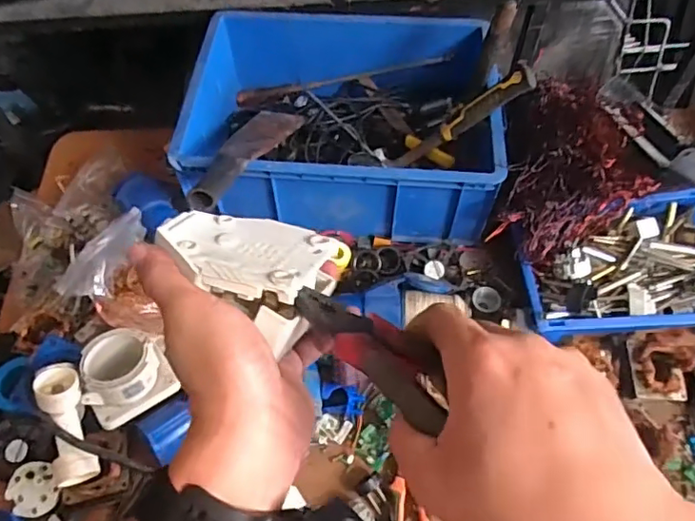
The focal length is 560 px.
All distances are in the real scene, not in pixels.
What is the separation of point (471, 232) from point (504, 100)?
208mm

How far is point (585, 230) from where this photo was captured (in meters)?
0.845

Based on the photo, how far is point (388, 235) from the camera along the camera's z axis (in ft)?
2.985

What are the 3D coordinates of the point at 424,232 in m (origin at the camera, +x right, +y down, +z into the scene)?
(0.126, -0.046, 0.917)

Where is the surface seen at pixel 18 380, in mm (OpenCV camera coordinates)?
(-440, 161, 741)

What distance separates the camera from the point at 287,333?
0.901ft

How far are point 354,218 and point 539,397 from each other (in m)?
0.720

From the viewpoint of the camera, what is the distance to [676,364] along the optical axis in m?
0.793

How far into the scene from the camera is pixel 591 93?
32.63 inches

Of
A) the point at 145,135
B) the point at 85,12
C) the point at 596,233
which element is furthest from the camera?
the point at 145,135

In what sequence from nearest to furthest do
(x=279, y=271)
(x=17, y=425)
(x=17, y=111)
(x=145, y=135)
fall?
1. (x=279, y=271)
2. (x=17, y=425)
3. (x=145, y=135)
4. (x=17, y=111)

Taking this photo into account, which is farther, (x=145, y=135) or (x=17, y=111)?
(x=17, y=111)

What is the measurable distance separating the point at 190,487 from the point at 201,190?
482 millimetres

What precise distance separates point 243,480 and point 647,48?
1.566 metres

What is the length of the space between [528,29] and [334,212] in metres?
0.556

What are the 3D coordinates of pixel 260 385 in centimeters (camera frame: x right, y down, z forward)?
(-3.9, 5.6, 24.9)

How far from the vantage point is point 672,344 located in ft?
2.632

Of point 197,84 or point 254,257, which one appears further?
point 197,84

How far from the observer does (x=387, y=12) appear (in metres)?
1.018

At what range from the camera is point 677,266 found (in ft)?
2.682

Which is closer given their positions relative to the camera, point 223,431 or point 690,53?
point 223,431

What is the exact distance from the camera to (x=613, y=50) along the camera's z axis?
4.576 ft

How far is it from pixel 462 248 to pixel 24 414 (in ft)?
2.247
